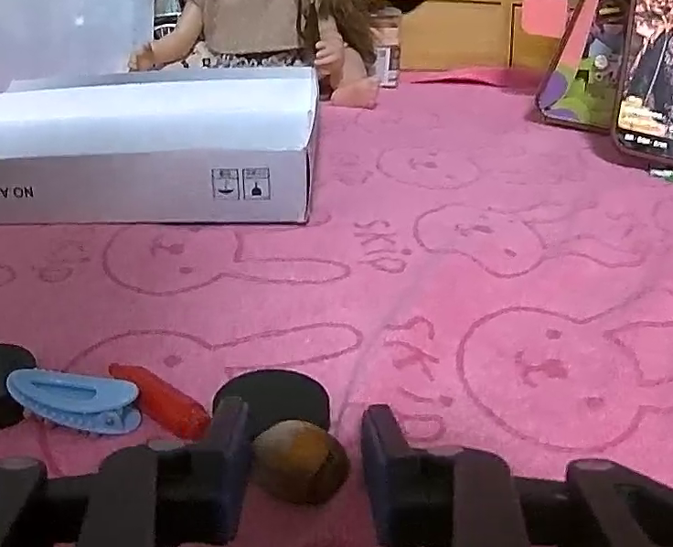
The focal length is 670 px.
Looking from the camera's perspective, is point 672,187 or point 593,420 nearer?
point 593,420

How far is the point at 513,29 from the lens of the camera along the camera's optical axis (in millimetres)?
631

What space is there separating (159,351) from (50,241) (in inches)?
4.25

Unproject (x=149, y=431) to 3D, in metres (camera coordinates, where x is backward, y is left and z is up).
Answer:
(-0.186, 0.053, -0.045)

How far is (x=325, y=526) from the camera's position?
15.7 cm

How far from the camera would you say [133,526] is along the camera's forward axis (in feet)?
0.235

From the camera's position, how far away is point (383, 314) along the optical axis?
9.75 inches

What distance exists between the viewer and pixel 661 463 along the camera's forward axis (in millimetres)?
172

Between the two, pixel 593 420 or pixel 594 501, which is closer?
pixel 594 501

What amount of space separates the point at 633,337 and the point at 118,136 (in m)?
0.355

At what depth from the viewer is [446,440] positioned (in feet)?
0.609

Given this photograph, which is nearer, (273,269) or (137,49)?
(273,269)

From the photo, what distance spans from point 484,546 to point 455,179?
327 mm

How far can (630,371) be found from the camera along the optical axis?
8.35 inches

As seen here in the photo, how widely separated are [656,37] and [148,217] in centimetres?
33.4

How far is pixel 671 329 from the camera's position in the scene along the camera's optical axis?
0.773ft

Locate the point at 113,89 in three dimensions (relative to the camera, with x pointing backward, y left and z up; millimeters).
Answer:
(-503, 174, 145)

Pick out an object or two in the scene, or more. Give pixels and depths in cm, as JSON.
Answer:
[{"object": "brown ball", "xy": [304, 460], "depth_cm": 15.9}, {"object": "white box", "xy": [57, 202], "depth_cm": 30.8}]
